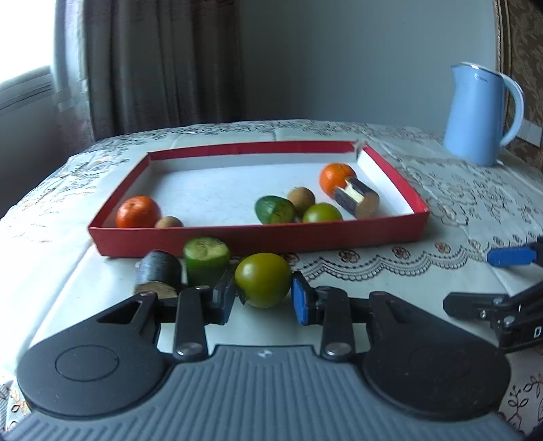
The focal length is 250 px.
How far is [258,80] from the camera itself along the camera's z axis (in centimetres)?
116.3

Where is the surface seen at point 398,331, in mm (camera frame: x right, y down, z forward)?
(41, 36, 64)

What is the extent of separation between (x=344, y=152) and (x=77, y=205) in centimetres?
39.6

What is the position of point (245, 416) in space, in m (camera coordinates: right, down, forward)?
(-0.004, 0.042, 0.040)

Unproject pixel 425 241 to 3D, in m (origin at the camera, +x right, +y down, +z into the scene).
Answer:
(0.161, 0.026, 0.216)

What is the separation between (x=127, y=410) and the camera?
36 millimetres

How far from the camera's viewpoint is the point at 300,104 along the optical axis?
115.4cm

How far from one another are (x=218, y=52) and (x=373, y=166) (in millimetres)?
1034

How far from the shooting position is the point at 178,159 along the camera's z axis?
342mm

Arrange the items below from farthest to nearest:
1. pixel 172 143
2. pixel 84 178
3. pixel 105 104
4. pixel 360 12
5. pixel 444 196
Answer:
pixel 360 12, pixel 105 104, pixel 172 143, pixel 84 178, pixel 444 196

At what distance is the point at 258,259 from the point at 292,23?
124.2 cm

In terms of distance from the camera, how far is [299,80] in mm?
1090

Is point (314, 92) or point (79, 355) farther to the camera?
point (314, 92)

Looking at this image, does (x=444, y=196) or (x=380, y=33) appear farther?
(x=380, y=33)

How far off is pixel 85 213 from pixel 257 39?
1.183 meters

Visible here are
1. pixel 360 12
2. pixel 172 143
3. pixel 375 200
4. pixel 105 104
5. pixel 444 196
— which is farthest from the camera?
pixel 360 12

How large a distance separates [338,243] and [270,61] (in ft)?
3.865

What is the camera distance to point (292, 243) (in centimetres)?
20.1

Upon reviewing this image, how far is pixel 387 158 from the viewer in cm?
39.6

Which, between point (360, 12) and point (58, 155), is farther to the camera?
point (360, 12)

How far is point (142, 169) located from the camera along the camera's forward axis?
311mm

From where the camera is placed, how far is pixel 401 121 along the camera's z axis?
1.006 m

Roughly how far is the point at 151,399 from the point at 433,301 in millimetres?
197
